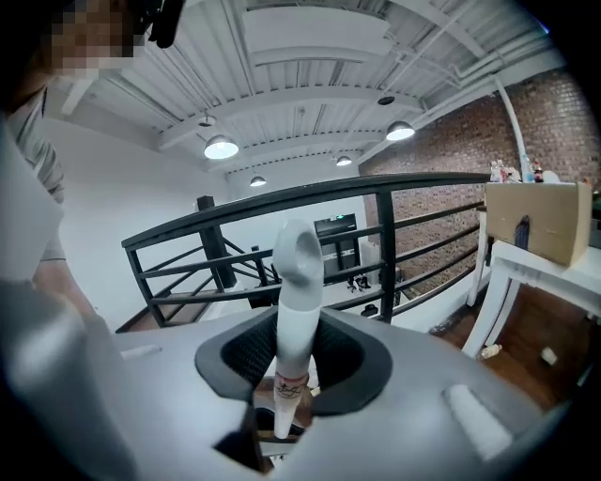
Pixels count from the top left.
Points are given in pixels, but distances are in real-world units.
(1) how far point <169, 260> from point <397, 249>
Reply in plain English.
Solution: Roughly 18.6 feet in a straight line.
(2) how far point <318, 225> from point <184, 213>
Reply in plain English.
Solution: Roughly 15.9 feet in a straight line.
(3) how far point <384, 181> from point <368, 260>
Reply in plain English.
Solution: Roughly 20.4 feet in a straight line.
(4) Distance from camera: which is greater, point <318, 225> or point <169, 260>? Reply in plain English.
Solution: Point <318, 225> is more distant.
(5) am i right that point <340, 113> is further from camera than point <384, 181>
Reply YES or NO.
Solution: YES
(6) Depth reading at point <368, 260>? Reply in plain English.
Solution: 19.5 feet or so.
